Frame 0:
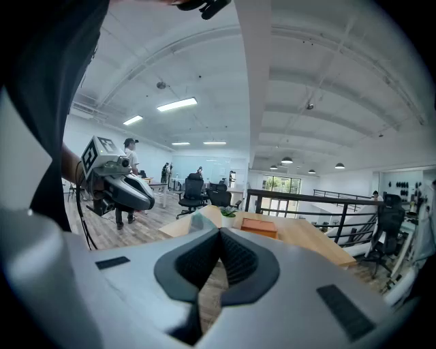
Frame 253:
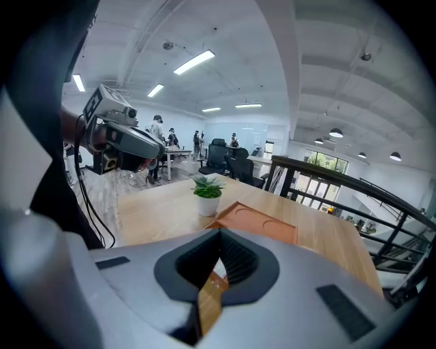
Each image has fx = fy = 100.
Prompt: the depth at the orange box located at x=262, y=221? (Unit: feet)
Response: about 1.0 feet

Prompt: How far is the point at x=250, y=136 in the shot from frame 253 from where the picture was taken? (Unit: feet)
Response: about 16.2 feet

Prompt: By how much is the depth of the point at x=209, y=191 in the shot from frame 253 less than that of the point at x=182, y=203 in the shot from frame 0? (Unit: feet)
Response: 6.4 feet

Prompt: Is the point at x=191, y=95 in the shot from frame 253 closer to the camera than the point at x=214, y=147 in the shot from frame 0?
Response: yes

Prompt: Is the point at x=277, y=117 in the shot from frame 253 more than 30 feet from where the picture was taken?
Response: no

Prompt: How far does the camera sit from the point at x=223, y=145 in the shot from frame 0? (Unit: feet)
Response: about 20.1 feet

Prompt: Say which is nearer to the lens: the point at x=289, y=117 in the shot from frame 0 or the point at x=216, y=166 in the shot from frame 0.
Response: the point at x=289, y=117 in the shot from frame 0

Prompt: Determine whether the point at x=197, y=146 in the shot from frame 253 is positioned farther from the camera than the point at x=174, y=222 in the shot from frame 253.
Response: yes

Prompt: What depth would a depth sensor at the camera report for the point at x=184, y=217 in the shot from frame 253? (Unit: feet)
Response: about 1.3 feet

